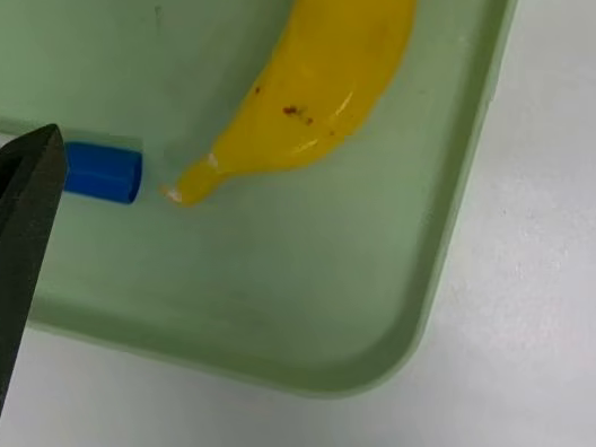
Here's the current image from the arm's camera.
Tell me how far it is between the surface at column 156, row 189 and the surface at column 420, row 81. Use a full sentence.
The actual distance between the surface at column 156, row 189 and the surface at column 420, row 81 is close to 9.6 centimetres.

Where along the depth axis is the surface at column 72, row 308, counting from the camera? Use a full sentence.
Seen from the camera, the surface at column 72, row 308 lies at a depth of 26.5 centimetres.

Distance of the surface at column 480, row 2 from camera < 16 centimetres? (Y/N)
N

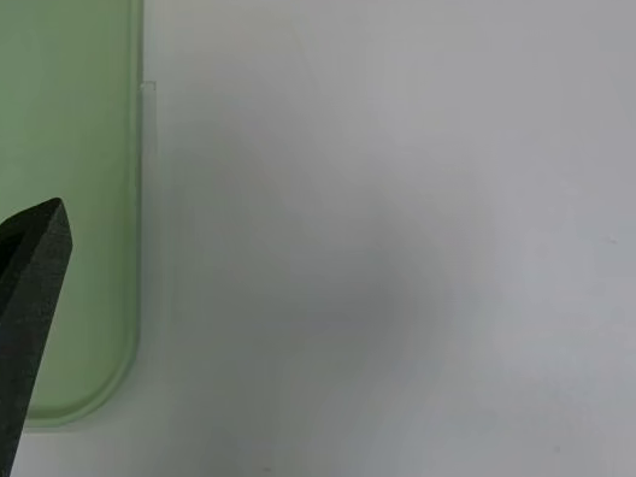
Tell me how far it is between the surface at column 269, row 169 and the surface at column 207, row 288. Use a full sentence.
The actual distance between the surface at column 269, row 169 and the surface at column 207, row 288 is close to 5.4 centimetres.

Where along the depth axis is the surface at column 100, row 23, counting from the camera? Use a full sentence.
Seen from the camera, the surface at column 100, row 23 lies at a depth of 33.8 centimetres.

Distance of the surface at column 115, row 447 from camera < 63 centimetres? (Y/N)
Y

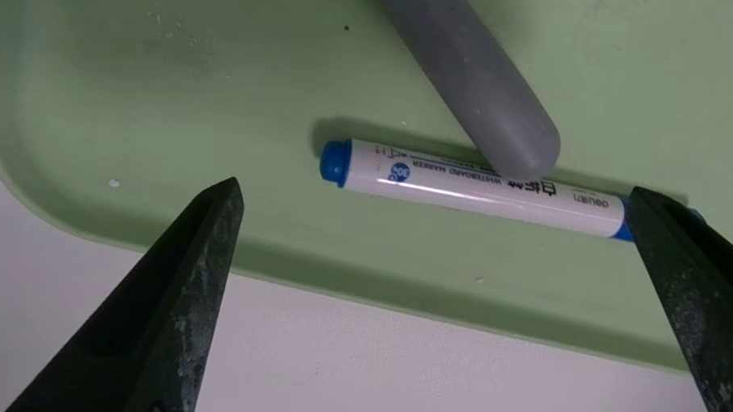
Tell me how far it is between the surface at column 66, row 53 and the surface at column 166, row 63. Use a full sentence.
The actual distance between the surface at column 66, row 53 and the surface at column 166, row 63 is close to 2.7 centimetres.

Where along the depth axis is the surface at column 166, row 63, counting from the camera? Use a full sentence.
Seen from the camera, the surface at column 166, row 63 lies at a depth of 15.6 centimetres.

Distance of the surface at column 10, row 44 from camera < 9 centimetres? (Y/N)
N

